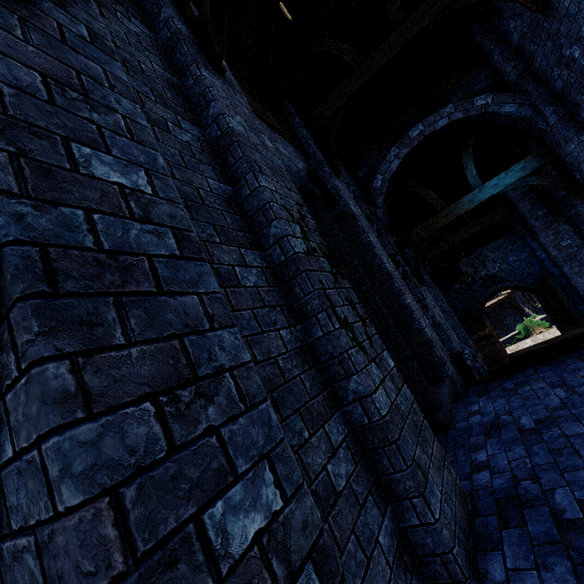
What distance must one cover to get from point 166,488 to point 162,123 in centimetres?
268

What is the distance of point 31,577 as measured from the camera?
794mm

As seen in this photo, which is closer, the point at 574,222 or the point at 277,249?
the point at 277,249

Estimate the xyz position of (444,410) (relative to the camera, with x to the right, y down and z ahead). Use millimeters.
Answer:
(1874, 1449, 3580)

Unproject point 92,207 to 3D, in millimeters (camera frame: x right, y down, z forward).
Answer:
(-773, -327, 1133)

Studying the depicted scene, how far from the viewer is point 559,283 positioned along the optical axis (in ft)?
45.0

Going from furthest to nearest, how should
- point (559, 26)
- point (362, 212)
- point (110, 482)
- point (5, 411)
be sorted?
point (362, 212), point (559, 26), point (5, 411), point (110, 482)

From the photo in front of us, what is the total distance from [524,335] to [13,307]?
87.5 feet

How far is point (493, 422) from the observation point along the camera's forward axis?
390 cm

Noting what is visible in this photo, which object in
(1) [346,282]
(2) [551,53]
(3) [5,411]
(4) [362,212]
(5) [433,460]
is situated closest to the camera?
(3) [5,411]

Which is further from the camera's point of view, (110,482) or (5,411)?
(5,411)

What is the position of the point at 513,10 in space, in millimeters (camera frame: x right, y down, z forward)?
(4781, -6082, 6309)

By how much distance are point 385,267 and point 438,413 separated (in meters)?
3.10

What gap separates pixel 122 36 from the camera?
273 cm

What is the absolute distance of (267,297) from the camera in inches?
92.8

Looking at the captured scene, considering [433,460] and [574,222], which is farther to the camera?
[574,222]

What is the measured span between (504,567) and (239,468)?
2.23 metres

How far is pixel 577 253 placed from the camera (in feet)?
37.1

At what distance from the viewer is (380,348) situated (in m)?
2.95

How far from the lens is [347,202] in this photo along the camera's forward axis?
20.6 feet

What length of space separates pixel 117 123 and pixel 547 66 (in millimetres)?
9078

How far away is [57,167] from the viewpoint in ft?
3.62

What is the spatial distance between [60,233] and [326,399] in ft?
6.36
